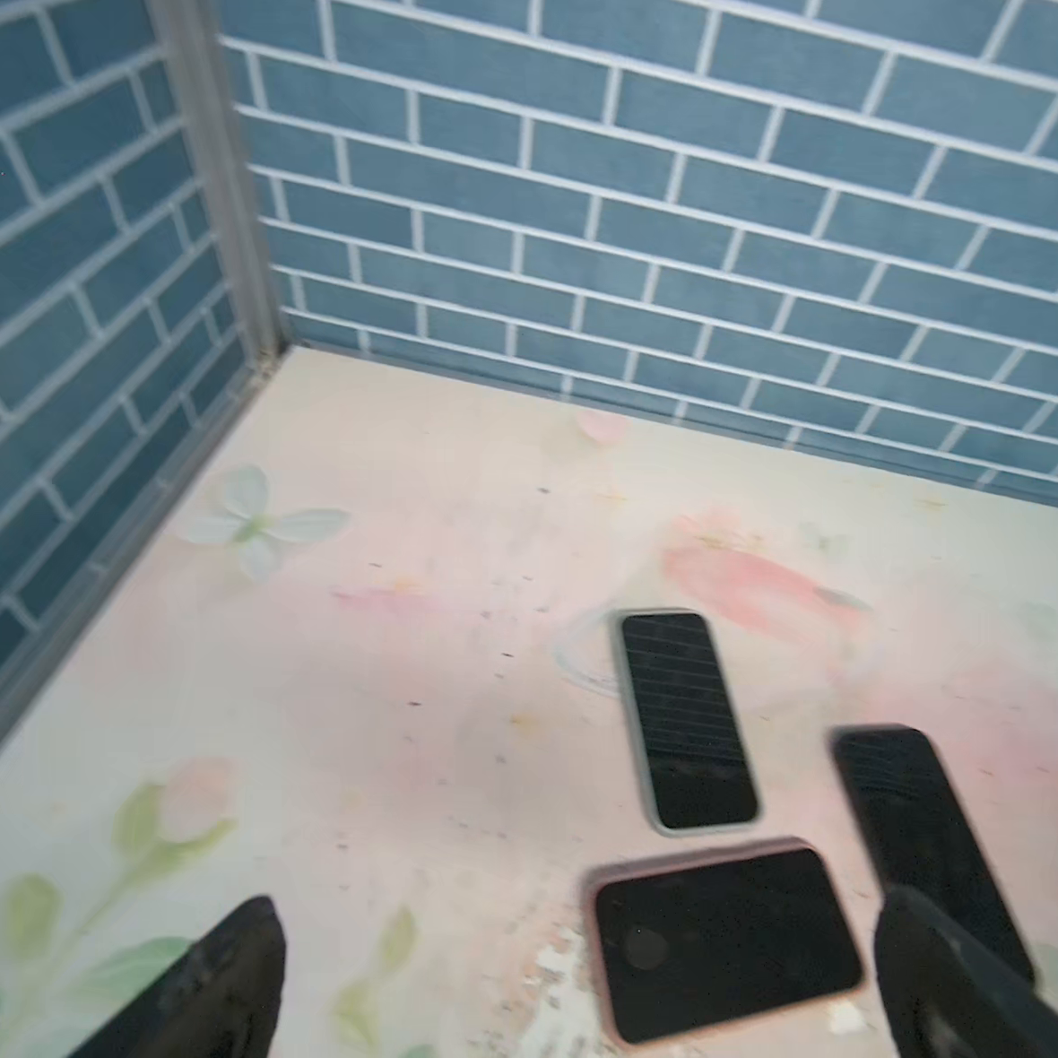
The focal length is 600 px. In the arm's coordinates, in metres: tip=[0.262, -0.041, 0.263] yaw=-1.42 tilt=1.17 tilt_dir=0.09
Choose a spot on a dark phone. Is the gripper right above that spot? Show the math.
Dark phone: at (725, 940)
Where the gripper would land: (491, 1051)
Offset right in the picture: about 0.121 m
Offset up in the picture: about 0.043 m
Picture right, in the arm's axes = (cos(yaw), sin(yaw)) = (cos(-1.42), sin(-1.42)) = (0.150, -0.989)
Picture up, in the arm's axes = (-sin(yaw), cos(yaw)) = (0.989, 0.150)
Move = offset right * picture right + offset up * picture up = 0.121 * (0.150, -0.989) + 0.043 * (0.989, 0.150) = (0.061, -0.113) m
Target = tip + move = (0.262, -0.041) + (0.061, -0.113) = (0.323, -0.154) m
Length of the move = sqrt(0.061^2 + (-0.113)^2) = 0.128 m
Lined up (within 0.02 m)? 0.128 >= 0.02, so no
